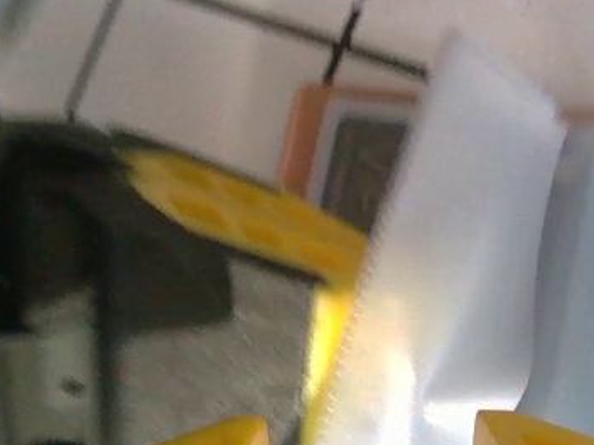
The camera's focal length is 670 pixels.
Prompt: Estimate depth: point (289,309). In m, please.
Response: Approximately 0.109 metres.

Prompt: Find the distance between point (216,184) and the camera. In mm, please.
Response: Approximately 136 millimetres.

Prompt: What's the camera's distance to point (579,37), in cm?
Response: Approximately 16.4 centimetres.

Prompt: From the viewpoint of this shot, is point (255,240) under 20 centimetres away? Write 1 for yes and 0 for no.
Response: 1

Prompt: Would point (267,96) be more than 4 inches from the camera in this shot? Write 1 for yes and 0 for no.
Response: 1

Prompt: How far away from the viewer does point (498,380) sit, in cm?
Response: Approximately 14.3 centimetres.

